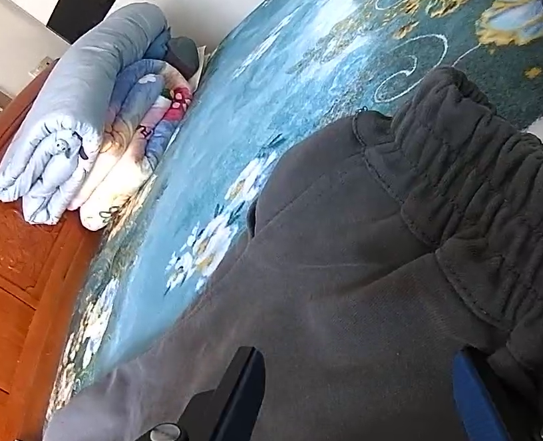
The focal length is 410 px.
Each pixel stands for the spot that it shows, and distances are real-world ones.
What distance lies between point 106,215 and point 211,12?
0.97 m

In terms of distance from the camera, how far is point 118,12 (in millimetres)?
1183

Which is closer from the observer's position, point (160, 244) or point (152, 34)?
point (160, 244)

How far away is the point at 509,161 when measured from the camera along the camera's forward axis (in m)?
0.11

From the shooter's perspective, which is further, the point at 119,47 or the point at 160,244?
the point at 119,47

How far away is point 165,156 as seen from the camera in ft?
3.47

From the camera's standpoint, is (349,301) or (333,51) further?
(333,51)

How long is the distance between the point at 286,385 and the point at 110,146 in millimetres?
962

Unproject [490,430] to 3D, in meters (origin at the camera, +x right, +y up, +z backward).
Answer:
(0.045, -0.045, -0.070)

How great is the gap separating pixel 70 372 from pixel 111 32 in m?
0.92

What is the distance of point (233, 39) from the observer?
135.3cm

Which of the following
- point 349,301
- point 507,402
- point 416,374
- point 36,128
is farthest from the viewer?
point 36,128

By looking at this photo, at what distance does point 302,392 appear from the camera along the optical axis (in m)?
0.15

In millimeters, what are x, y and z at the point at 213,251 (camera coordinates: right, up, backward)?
(-59, -30, -416)

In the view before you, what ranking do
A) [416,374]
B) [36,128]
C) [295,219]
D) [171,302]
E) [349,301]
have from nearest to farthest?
[416,374], [349,301], [295,219], [171,302], [36,128]

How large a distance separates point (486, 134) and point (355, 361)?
0.306ft

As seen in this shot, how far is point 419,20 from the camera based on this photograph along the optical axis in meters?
0.32

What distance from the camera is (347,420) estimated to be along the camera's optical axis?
0.13 meters

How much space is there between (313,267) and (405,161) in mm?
61

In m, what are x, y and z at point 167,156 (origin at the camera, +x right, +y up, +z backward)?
(-0.270, 0.163, -1.022)

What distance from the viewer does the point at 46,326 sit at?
100.0 cm

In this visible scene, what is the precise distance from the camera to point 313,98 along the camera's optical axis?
41.8 centimetres

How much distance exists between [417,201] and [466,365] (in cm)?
6.4
